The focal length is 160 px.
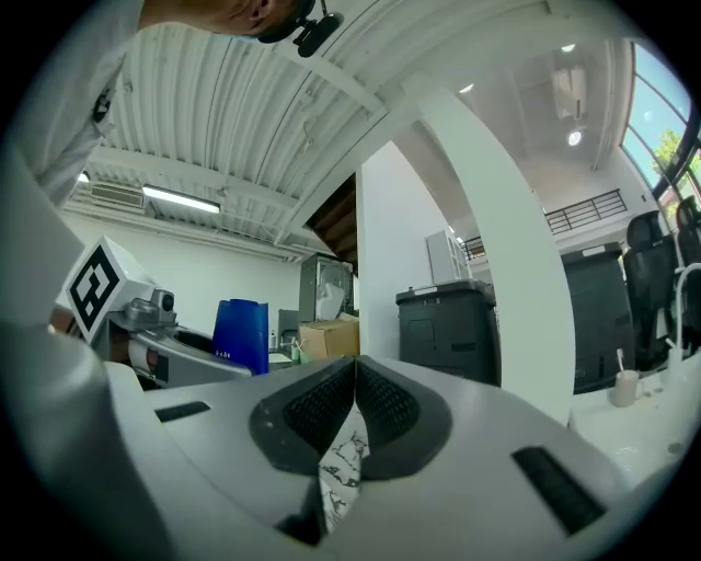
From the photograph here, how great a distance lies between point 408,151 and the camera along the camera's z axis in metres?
3.261

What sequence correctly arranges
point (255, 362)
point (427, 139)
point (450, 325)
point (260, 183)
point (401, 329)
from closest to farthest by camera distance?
point (255, 362) < point (450, 325) < point (401, 329) < point (260, 183) < point (427, 139)

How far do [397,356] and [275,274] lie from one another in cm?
332.5

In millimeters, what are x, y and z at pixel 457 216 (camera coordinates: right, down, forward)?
(3833, -2218, 5429)

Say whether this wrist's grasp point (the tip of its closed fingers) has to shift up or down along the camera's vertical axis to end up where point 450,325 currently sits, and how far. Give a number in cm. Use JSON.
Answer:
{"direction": "down", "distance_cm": 20.2}

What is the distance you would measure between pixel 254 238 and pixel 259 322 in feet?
13.061

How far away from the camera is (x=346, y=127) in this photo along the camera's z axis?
1.319m

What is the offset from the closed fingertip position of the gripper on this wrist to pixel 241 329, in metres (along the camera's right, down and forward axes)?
(-0.095, -0.005, 0.023)

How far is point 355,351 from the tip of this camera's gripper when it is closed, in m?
1.118

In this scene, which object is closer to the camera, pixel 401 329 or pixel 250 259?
pixel 401 329

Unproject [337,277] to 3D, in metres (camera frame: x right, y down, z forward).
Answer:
(-0.216, 0.026, 2.137)

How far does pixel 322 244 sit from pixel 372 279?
98.66 inches

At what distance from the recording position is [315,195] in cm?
197.1

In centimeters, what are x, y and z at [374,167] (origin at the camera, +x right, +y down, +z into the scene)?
(22.2, -124.6, 169.6)

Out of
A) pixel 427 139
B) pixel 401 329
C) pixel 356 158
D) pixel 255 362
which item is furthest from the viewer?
pixel 427 139

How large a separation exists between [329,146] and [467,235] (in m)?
6.257

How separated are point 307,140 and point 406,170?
1.750 metres

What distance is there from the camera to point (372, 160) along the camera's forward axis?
174.0 centimetres

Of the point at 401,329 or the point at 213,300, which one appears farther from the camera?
the point at 213,300

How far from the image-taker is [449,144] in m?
0.560

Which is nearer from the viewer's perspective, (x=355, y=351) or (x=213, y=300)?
(x=355, y=351)

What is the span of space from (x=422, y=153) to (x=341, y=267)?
12.225ft

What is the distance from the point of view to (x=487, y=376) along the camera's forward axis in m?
0.590

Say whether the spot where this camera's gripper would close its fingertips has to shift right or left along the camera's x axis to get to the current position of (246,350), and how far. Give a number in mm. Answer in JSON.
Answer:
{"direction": "left", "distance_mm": 90}

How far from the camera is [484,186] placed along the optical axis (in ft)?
1.463

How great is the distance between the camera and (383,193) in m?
1.652

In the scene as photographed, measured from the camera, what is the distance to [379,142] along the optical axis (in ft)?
4.160
